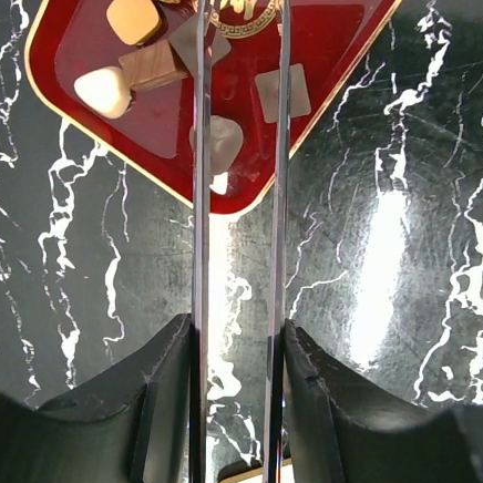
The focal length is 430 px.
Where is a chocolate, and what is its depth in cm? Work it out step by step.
Pixel: (103, 91)
Edge pixels: (84, 103), (127, 84)
Size in the image = √((127 - 84)² + (103 - 84)²) = 47 px
Actual size ≈ 2.9 cm
Distance from the camera = focal length × actual size / size in the image = 430 × 2.9 / 47 = 26.5 cm
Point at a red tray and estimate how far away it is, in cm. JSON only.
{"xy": [342, 43], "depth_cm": 24.6}
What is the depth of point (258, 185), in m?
0.276
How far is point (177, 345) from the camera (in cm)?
11.2
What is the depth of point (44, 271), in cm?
32.5
